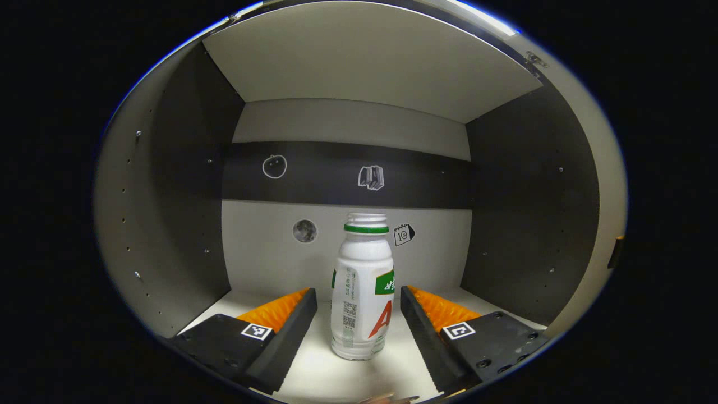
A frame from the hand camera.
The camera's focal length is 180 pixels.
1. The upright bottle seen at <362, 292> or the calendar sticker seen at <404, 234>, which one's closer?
the upright bottle
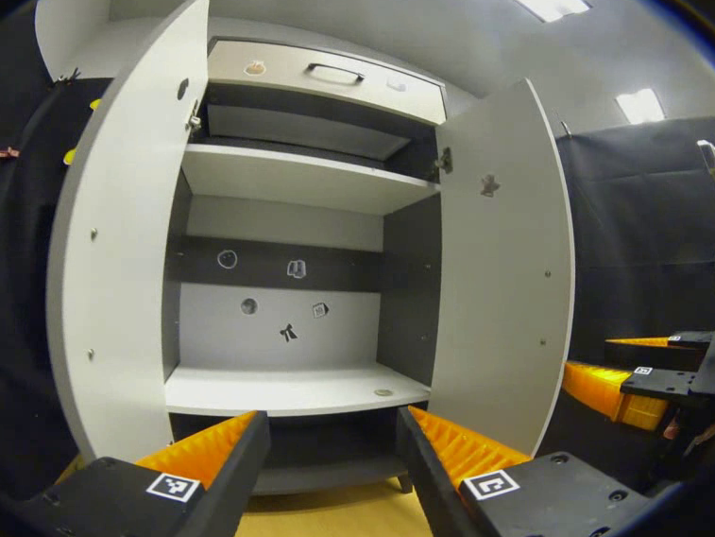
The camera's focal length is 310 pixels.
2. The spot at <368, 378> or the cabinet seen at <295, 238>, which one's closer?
the spot at <368, 378>
